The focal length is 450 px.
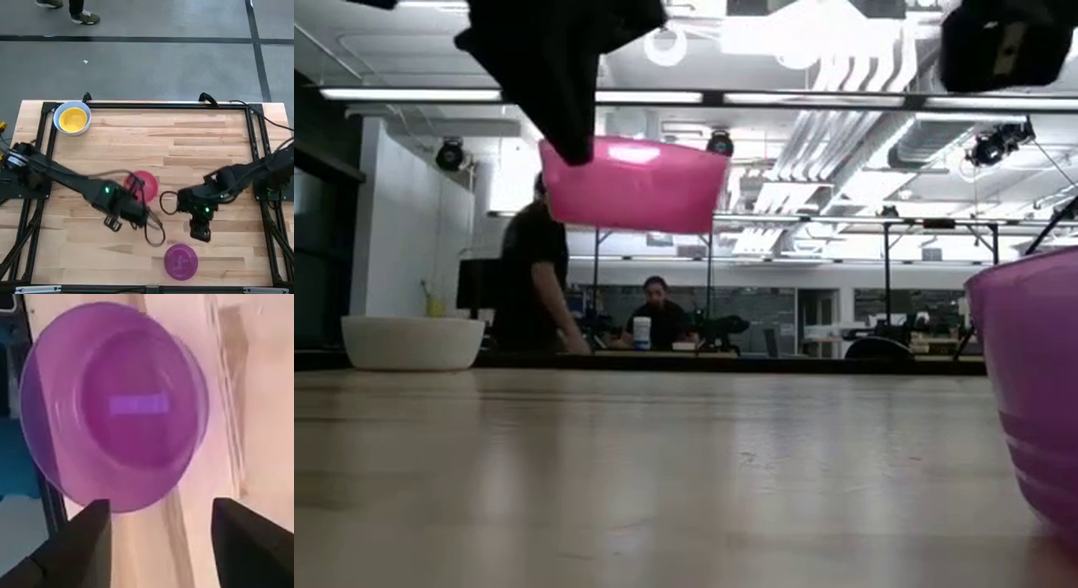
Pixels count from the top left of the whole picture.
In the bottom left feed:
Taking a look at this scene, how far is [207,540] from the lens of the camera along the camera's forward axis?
287mm

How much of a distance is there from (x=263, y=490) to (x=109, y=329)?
0.449 feet

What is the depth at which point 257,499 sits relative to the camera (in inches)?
10.49

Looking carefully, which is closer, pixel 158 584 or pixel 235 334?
pixel 235 334

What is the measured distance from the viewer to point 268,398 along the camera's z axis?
254 millimetres

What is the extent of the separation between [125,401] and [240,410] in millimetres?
77

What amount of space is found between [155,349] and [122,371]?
0.028m

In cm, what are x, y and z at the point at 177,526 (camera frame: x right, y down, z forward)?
(2.0, 5.7, 29.5)

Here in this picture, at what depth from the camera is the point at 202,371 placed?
0.881 ft

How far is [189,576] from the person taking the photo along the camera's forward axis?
0.978 feet

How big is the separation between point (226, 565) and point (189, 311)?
0.657ft

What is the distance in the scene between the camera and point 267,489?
263 millimetres

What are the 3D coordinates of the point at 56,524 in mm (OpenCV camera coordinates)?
(-70, 65, 345)

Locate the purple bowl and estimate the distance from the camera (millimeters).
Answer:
(116, 408), 299 millimeters

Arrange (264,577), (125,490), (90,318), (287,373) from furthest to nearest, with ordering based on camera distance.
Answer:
(125,490), (90,318), (287,373), (264,577)

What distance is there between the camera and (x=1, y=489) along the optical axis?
2.392ft

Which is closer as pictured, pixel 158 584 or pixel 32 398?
pixel 32 398

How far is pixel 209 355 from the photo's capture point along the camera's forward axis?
26.5cm
